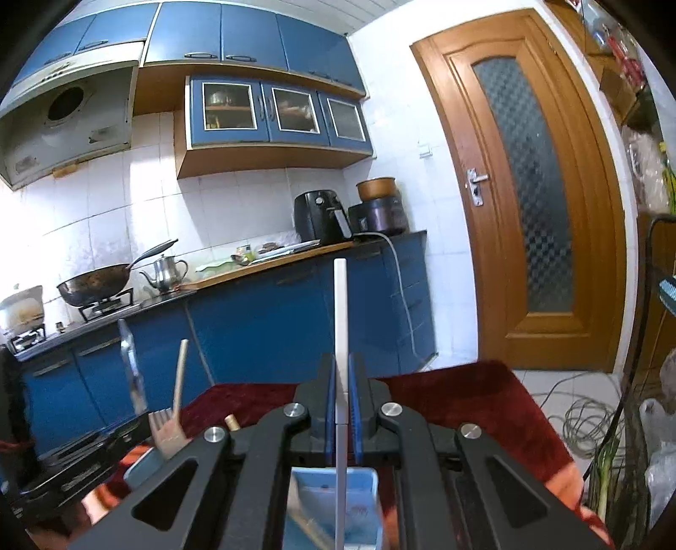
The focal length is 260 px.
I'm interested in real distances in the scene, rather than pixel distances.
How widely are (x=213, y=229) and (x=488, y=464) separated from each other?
1.308 metres

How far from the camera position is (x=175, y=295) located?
23.90 inches

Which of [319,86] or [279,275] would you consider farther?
[319,86]

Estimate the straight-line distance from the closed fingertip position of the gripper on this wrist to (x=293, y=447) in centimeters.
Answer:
6.3

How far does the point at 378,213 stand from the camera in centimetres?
130.0

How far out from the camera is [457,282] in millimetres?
1332

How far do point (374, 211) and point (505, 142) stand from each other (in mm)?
774

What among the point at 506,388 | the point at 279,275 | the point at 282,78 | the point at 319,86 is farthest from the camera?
the point at 319,86

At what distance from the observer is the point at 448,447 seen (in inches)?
2.58

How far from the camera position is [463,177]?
1056 mm

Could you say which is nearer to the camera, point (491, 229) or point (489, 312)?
point (491, 229)

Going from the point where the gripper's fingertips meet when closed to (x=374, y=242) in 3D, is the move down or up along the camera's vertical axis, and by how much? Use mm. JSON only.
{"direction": "up", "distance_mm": 259}

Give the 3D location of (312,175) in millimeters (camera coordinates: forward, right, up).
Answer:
(1505, -162, 743)

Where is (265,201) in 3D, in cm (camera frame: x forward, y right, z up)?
(131.0, -39.5, 50.1)

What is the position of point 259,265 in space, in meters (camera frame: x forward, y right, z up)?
(0.726, -0.229, 0.082)

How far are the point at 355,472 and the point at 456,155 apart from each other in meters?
1.336

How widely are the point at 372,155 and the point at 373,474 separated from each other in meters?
1.666

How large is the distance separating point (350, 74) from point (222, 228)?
1.243 meters

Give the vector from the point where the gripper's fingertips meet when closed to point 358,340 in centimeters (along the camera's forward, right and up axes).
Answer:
(94.1, 8.0, -15.9)

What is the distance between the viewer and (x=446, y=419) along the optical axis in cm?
27.1

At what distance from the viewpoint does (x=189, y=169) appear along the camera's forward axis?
36.91 inches

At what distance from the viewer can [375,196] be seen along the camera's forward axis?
1310 millimetres

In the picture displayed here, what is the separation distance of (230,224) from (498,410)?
1.286 meters

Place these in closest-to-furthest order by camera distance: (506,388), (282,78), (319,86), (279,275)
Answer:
(506,388) → (279,275) → (282,78) → (319,86)

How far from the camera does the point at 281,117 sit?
100.7 cm

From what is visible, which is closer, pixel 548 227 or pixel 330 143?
pixel 548 227

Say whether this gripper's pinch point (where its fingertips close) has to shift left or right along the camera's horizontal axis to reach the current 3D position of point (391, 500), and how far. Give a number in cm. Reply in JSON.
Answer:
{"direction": "right", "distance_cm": 4.8}
